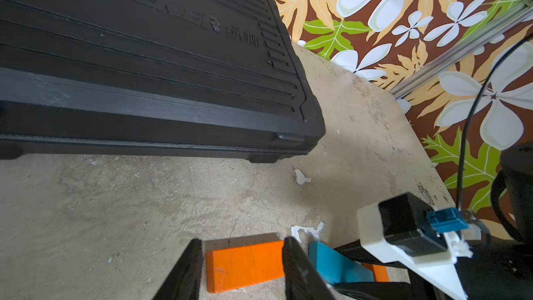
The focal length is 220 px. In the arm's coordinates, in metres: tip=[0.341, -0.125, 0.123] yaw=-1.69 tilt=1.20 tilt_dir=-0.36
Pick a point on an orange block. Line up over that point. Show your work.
Orange block: at (244, 266)
Spot straight below the gripper: (173, 276)
Offset right in the image ≈ 0.057 m
Offset up in the image ≈ 0.008 m
Image right, in the arm's axes = (cos(yaw), sin(yaw)) = (cos(-1.69), sin(-1.69)) = (-0.119, -0.993)
Image up, in the arm's axes = (-sin(yaw), cos(yaw)) = (0.993, -0.119)
Move = offset right × image right + offset up × image up = 0.057 × (-0.119, -0.993) + 0.008 × (0.993, -0.119) = (0.001, -0.058) m
Target = tip + move = (0.341, -0.125) + (0.001, -0.058) = (0.342, -0.183) m
Length of the move = √(0.001² + (-0.058)²) = 0.058 m
Lined up before the move (within 0.02 m)? 0.058 ≥ 0.02, so no
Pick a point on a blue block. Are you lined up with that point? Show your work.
Blue block: at (336, 268)
Spot straight below the gripper: (173, 276)
Offset right in the image ≈ 0.175 m
Offset up in the image ≈ 0.013 m
Image right, in the arm's axes = (cos(yaw), sin(yaw)) = (cos(-1.69), sin(-1.69)) = (-0.119, -0.993)
Image up, in the arm's axes = (-sin(yaw), cos(yaw)) = (0.993, -0.119)
Move = offset right × image right + offset up × image up = 0.175 × (-0.119, -0.993) + 0.013 × (0.993, -0.119) = (-0.008, -0.175) m
Target = tip + move = (0.341, -0.125) + (-0.008, -0.175) = (0.333, -0.300) m
Length of the move = √((-0.008)² + (-0.175)²) = 0.175 m
Lined up (within 0.02 m)? 0.175 ≥ 0.02, so no
